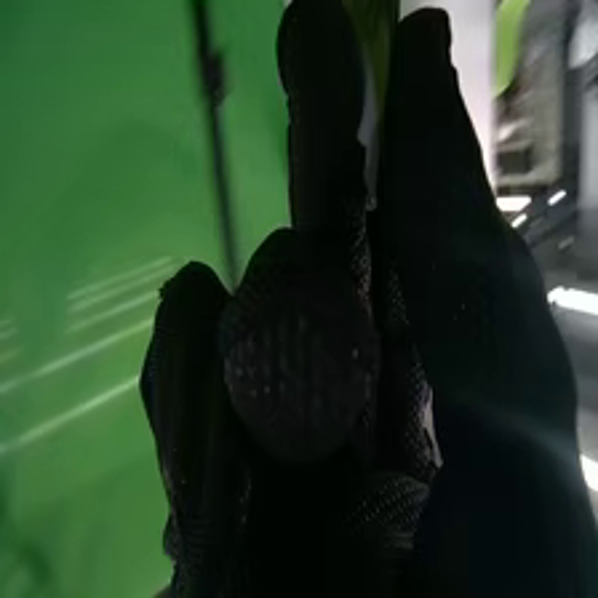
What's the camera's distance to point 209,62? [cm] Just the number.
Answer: 35
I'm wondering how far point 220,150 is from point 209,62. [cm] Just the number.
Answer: 6
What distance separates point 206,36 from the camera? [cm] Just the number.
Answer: 35
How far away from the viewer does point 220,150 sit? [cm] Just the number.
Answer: 37
